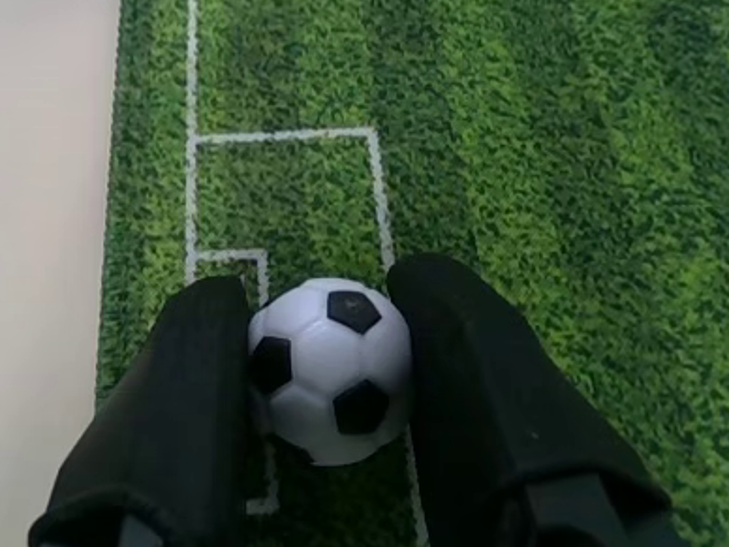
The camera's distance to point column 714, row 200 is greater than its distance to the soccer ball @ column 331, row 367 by 1.7 in.
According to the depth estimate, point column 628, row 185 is 4.9 in from the camera.
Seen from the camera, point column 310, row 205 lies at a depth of 4.6 in.
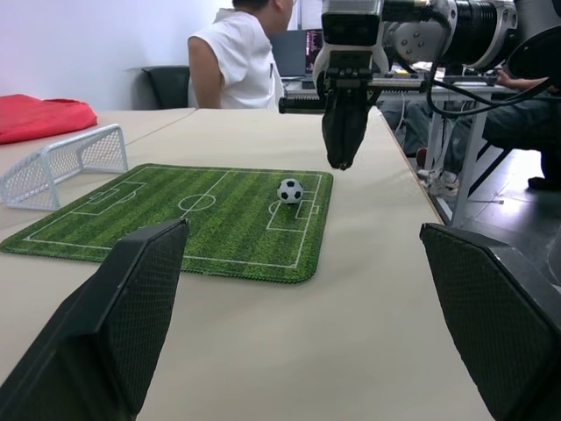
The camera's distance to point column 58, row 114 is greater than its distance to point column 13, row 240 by 15.6 in.
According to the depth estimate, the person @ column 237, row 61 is 43.7 in from the camera.
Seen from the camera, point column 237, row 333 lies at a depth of 6.7 in.
